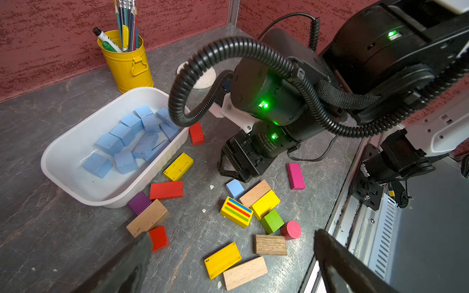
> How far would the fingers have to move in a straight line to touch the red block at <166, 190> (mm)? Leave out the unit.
264
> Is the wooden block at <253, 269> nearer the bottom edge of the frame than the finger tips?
yes
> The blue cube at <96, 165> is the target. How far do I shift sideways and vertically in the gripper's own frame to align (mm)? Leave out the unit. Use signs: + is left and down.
(255, 84)
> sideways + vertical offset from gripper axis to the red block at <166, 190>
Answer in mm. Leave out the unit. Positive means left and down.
(129, 133)
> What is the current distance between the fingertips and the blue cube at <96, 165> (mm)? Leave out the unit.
333
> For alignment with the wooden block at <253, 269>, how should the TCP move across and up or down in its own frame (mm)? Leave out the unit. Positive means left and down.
(-35, 217)
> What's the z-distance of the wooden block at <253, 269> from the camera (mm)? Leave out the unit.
282
